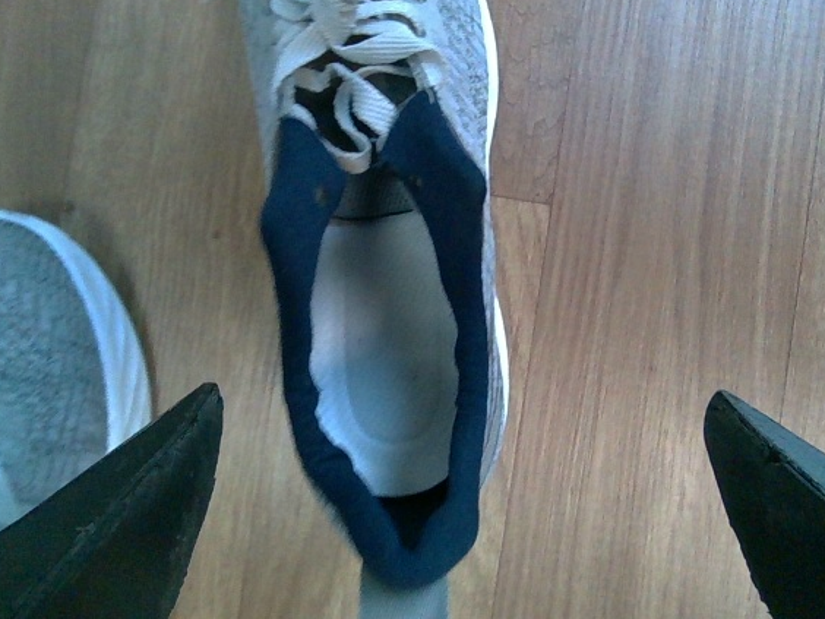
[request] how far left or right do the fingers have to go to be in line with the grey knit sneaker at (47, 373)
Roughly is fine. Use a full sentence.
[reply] The horizontal offset in the image from the tool tip to the grey knit sneaker at (47, 373) is 14 cm left.
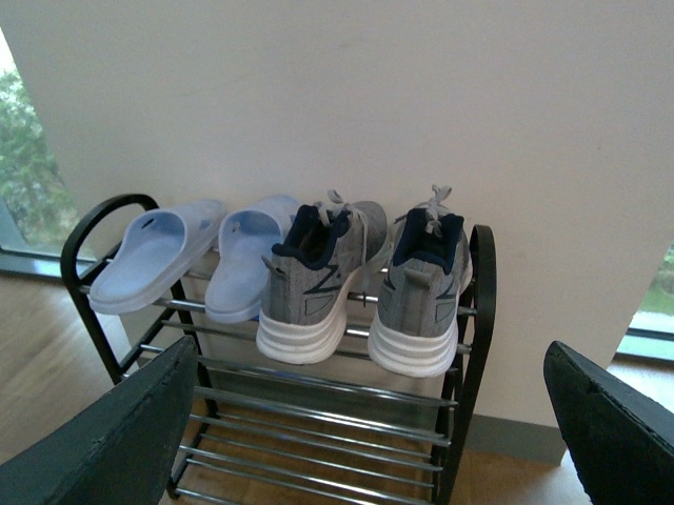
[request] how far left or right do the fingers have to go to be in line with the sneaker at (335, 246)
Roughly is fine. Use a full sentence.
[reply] The horizontal offset in the image from the tool tip to the sneaker at (335, 246) is 1 cm left.
